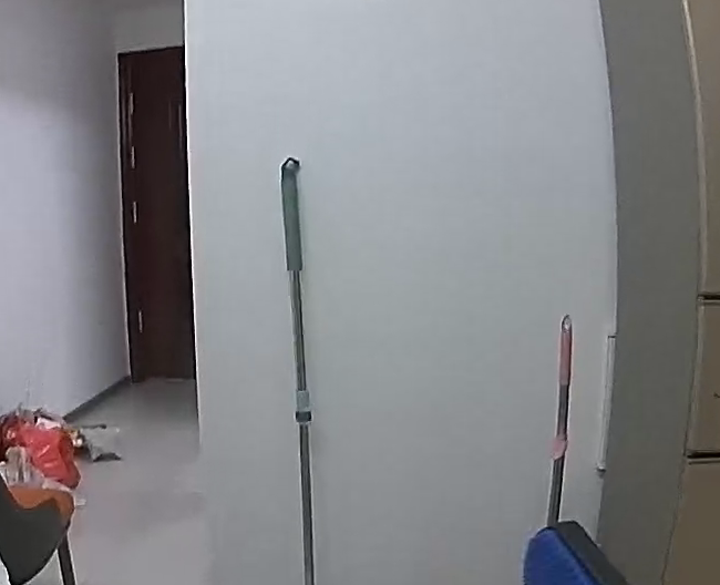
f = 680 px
What's the depth to the spot at (350, 489), in cm? Answer: 151 cm.
What's the depth to the spot at (18, 396), in cm? Answer: 286 cm.
What's the depth to the spot at (31, 505), in cm? Answer: 126 cm.
What's the depth to the spot at (707, 103), in cm? Answer: 92 cm.
What's the depth to the spot at (438, 219), in cm? Answer: 146 cm.
What's the depth to the spot at (297, 58), in cm? Answer: 144 cm.
How far away does the spot at (658, 368) sit from the point where this was shot, in cm? Answer: 116 cm.
